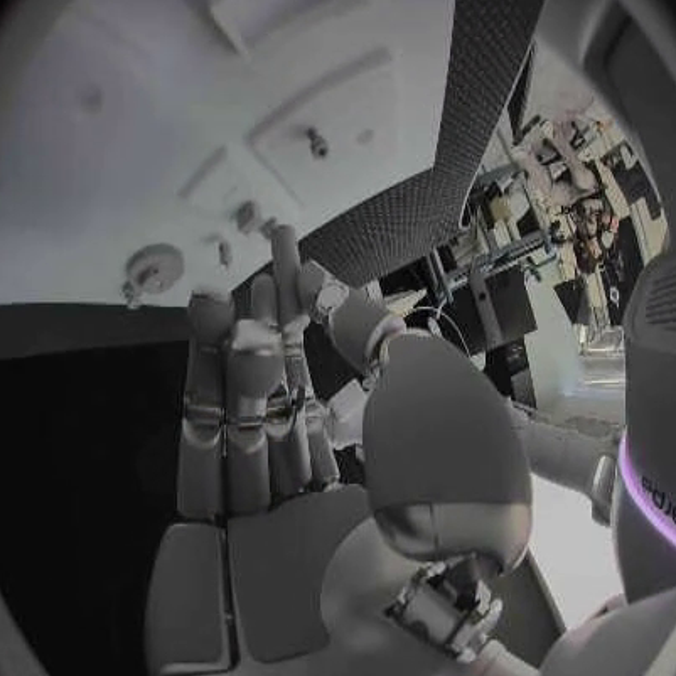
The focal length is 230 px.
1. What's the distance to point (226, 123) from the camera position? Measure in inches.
4.7
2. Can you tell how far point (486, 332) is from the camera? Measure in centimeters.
113.9
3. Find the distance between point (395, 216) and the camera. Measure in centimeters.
37.1
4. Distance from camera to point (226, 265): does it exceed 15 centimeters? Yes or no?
yes
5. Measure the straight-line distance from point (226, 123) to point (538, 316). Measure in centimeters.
379.1
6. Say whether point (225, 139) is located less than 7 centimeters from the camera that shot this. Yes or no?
no
